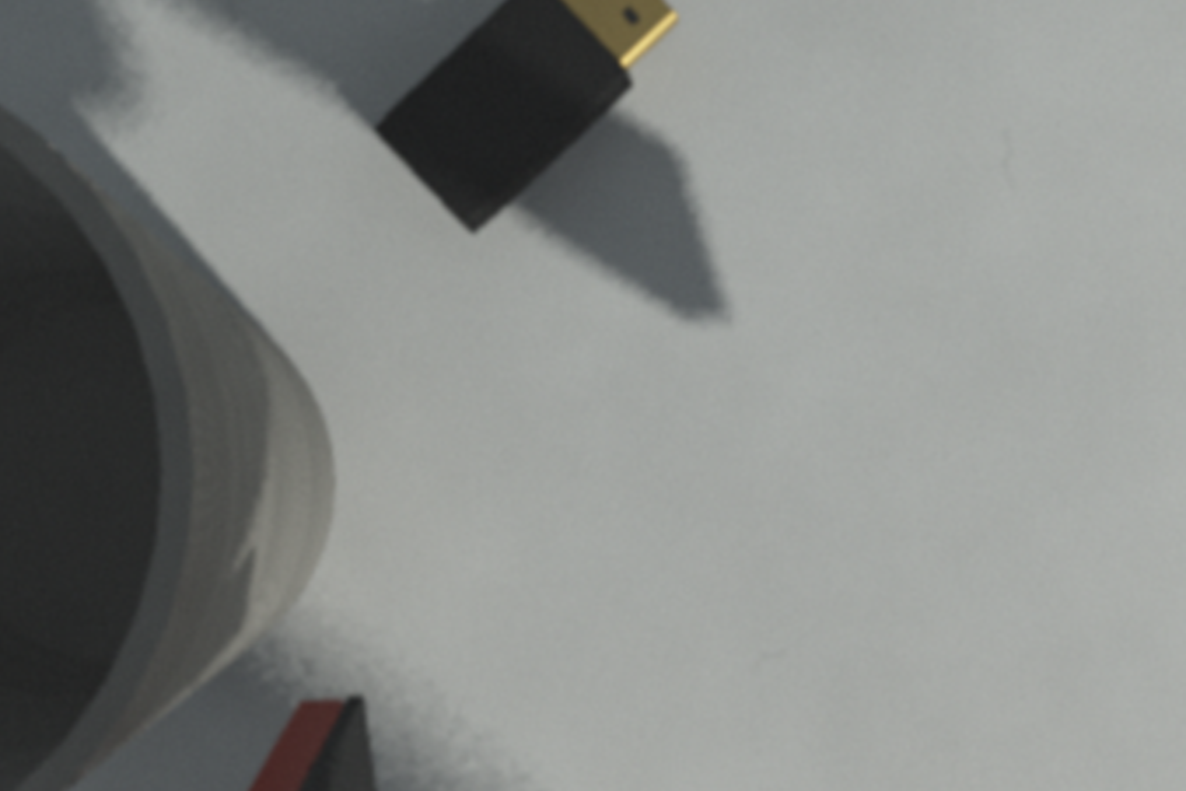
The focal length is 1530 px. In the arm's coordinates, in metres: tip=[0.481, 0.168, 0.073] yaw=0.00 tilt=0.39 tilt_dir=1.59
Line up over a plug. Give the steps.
Plug: pixel (526, 82)
Going straight down, the gripper lands at: (796, 686)
Gap right in the picture ≈ -0.038 m
Gap up in the picture ≈ 0.089 m
Picture right, in the arm's axes = (cos(yaw), sin(yaw)) = (cos(0.00), sin(0.00)) = (1.000, 0.000)
Picture up, in the arm's axes = (-sin(yaw), cos(yaw)) = (0.000, 1.000)
Move = gap right × picture right + gap up × picture up = -0.038 × (1.000, 0.000) + 0.089 × (0.000, 1.000) = (-0.038, 0.089) m
Target = tip + move = (0.481, 0.168) + (-0.038, 0.089) = (0.443, 0.257) m
Distance to move = √((-0.038)² + 0.089²) = 0.097 m
Already lined up (within 0.02 m)? 0.097 ≥ 0.02, so no
